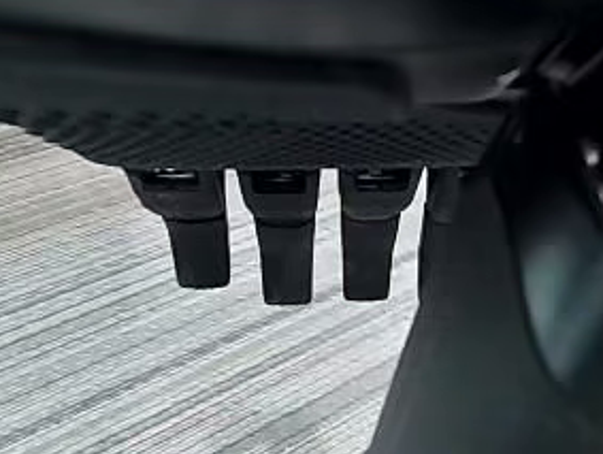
> How far is the surface at x=512, y=47 from me, looking through this camera, in cm? Roughly is fine. Reply in plain English.
From where the picture was taken, the surface at x=512, y=47 is about 6 cm away.
> I want to know how far the surface at x=275, y=5 is from the camera. (Unit: cm) Roughly is fine. Reply in plain English.
From the look of it, the surface at x=275, y=5 is 6 cm from the camera.
> Which object has the greater depth, the surface at x=587, y=371 or the surface at x=90, y=391? Reply in plain English.
Between the surface at x=587, y=371 and the surface at x=90, y=391, the greater distance from the camera belongs to the surface at x=90, y=391.
> Please report the distance between the lens and the surface at x=150, y=331. (Unit: cm) Roughly is fine. Reply in plain English.
The camera sees the surface at x=150, y=331 at a depth of 60 cm.
> Please report the distance between the lens and the surface at x=15, y=252. (Unit: cm) Roughly is fine. Reply in plain English.
The distance from the camera to the surface at x=15, y=252 comes out to 60 cm.
> Tell me the distance from the viewpoint to the surface at x=312, y=376. (Unit: cm) Roughly is fine. Reply in plain English.
The surface at x=312, y=376 lies at roughly 63 cm from the camera.
